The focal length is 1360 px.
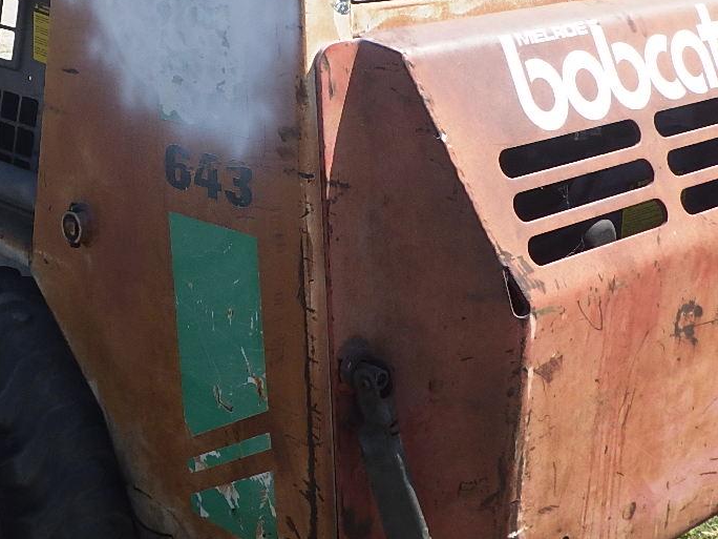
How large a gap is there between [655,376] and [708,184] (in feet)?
1.51

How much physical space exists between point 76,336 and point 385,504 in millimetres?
820

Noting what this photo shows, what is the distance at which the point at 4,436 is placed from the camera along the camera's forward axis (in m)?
2.75

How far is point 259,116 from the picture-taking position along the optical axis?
2340 millimetres

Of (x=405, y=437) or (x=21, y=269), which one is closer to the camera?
(x=405, y=437)

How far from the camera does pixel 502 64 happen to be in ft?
8.08

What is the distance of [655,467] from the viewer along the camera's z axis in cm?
277

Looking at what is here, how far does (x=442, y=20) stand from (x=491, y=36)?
11 cm

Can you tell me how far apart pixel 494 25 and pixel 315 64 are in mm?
423

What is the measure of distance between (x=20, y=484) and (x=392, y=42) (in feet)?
3.83

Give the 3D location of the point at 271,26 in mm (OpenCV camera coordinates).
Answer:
(-148, -415, 2302)

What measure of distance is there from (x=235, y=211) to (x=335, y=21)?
15.1 inches

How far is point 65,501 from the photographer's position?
275cm

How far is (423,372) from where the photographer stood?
7.86ft

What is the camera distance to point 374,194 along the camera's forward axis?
91.9 inches

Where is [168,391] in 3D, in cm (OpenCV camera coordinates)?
(-37, 24, 267)

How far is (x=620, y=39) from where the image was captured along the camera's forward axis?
2709 millimetres

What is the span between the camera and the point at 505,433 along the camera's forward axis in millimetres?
2385

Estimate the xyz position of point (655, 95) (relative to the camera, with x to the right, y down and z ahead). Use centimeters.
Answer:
(58, -34, 273)

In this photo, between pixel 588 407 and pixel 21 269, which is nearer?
pixel 588 407

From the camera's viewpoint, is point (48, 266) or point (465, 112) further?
point (48, 266)
